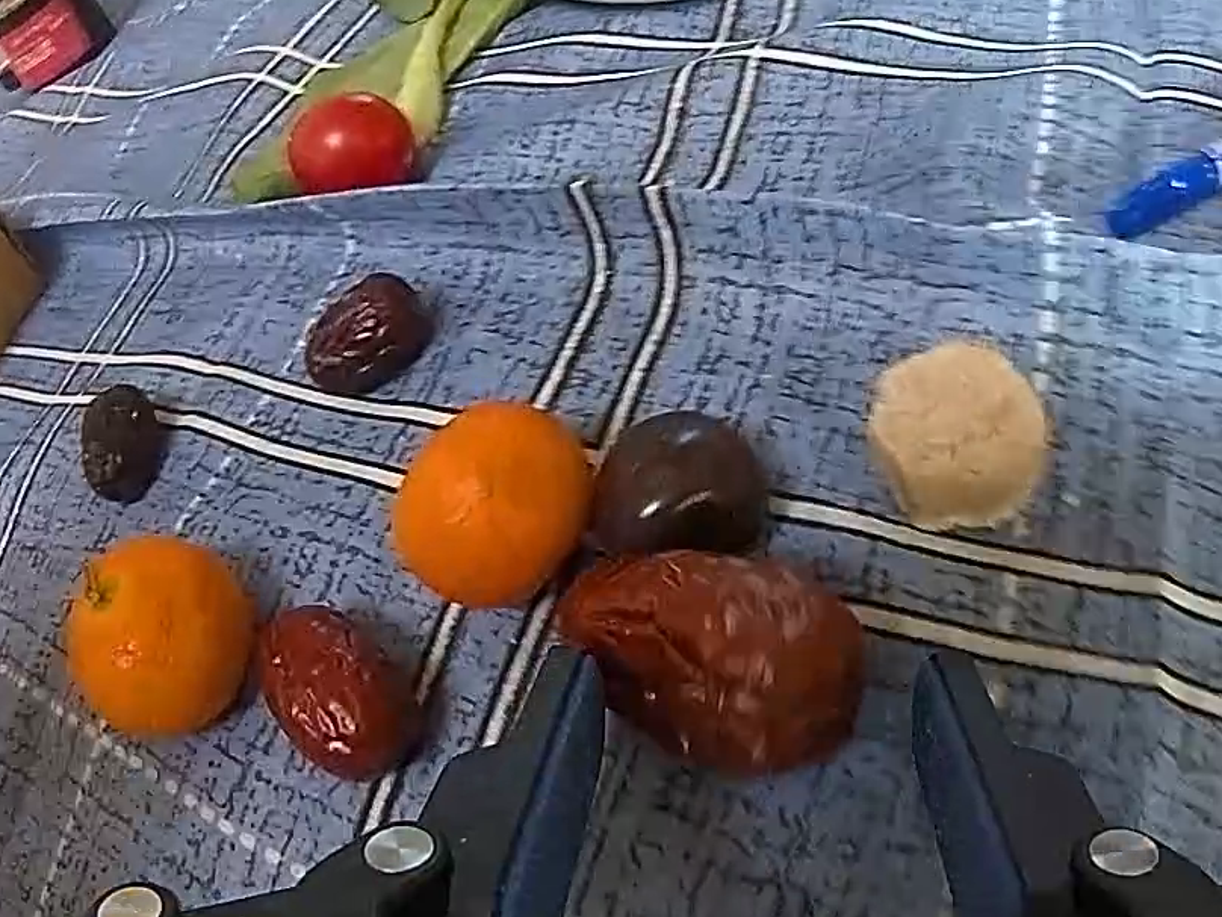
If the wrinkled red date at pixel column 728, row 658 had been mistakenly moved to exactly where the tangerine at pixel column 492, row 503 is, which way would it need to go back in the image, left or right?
right
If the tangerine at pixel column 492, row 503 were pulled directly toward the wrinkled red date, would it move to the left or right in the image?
right
